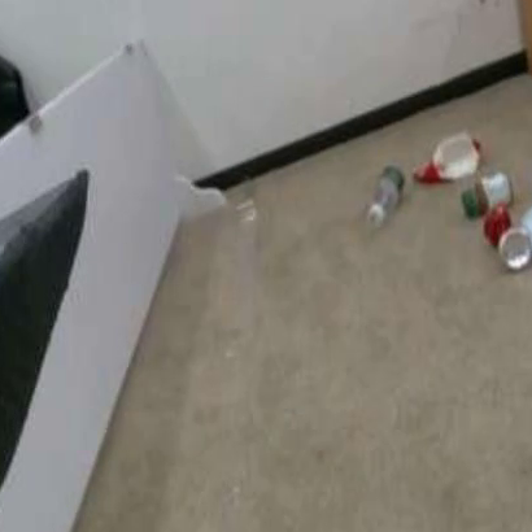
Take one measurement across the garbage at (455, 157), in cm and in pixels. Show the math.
True size ≈ 15.4 cm
Endpoints: (414, 171), (480, 149)
Apparent size = sqrt((480 - 414)^2 + (171 - 149)^2) = 70 px
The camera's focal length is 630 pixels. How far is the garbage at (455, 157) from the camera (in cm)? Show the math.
Depth = focal length * true size / apparent size = 630 * 15.4 / 70 = 138.6 cm
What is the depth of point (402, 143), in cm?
177.2
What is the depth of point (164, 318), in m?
1.39
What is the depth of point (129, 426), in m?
1.10
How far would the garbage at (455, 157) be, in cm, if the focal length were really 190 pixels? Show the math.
Depth = focal length * true size / apparent size = 190 * 15.4 / 70 = 41.8 cm
